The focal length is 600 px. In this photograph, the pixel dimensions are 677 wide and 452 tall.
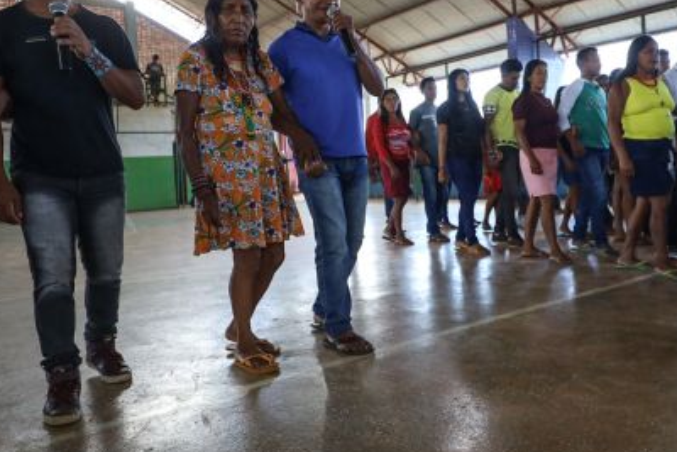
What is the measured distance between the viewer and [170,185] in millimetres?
15549

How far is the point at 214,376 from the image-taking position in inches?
93.9

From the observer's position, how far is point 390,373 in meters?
2.23

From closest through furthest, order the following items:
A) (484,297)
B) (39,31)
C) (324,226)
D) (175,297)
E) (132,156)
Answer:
(39,31), (324,226), (484,297), (175,297), (132,156)

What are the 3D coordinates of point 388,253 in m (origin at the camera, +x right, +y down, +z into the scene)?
(0.49, 0.24, 5.41)

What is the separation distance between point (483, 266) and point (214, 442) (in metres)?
3.00

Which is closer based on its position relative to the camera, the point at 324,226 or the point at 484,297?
the point at 324,226

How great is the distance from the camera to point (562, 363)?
7.11 feet

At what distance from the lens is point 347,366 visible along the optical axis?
7.76ft

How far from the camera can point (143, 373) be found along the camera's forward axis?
99.0 inches

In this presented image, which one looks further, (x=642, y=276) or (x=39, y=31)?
(x=642, y=276)

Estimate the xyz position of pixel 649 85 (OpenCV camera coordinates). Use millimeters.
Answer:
(2078, -937, 3681)

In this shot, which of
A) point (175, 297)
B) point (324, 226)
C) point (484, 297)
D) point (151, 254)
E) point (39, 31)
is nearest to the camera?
point (39, 31)

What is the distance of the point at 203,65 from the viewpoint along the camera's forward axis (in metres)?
2.34

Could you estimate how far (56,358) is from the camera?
7.02 feet

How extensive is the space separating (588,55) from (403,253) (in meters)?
2.34

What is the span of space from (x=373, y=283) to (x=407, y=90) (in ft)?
55.9

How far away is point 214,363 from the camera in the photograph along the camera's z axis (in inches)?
101

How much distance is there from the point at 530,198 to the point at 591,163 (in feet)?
2.09

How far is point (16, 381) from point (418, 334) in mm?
1609

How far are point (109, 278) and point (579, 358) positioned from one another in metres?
1.82

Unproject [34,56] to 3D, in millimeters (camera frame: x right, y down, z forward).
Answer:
(-977, -563, 2097)

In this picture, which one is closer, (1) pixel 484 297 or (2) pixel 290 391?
(2) pixel 290 391
